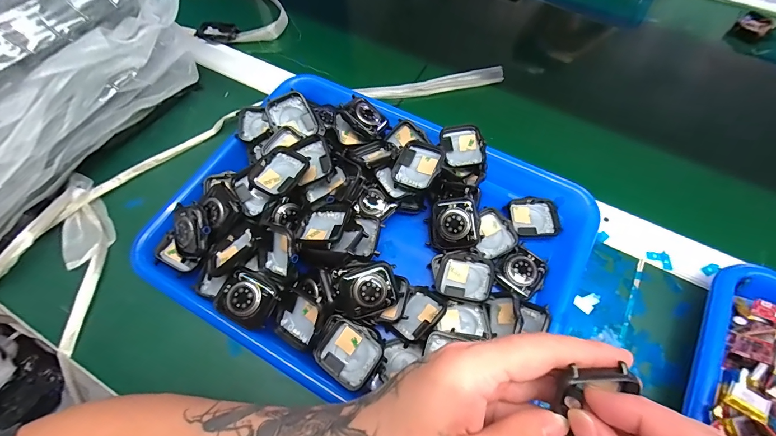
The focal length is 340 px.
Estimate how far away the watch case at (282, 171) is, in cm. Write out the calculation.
Opposite edges: (293, 150), (261, 192)
Actual span ≈ 4.2 cm
Span in pixels = sqrt((293 - 261)^2 + (192 - 150)^2) = 53 px
Distance from the camera = focal length * actual span / span in pixels = 340 * 4.2 / 53 = 26.9 cm
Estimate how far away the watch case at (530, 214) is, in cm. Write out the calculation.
Opposite edges: (509, 216), (559, 216)
Actual span ≈ 4.5 cm
Span in pixels = 559 - 509 = 50 px
Distance from the camera = focal length * actual span / span in pixels = 340 * 4.5 / 50 = 30.6 cm
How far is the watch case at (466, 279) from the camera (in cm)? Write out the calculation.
Opposite edges: (432, 274), (494, 274)
Actual span ≈ 5.0 cm
Span in pixels = 494 - 432 = 62 px
Distance from the camera = focal length * actual span / span in pixels = 340 * 5.0 / 62 = 27.4 cm
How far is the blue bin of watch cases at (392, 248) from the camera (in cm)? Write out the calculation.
Opposite edges: (191, 177), (563, 333)
Actual span ≈ 33.7 cm
Span in pixels = sqrt((563 - 191)^2 + (333 - 177)^2) = 403 px
Distance from the camera = focal length * actual span / span in pixels = 340 * 33.7 / 403 = 28.4 cm
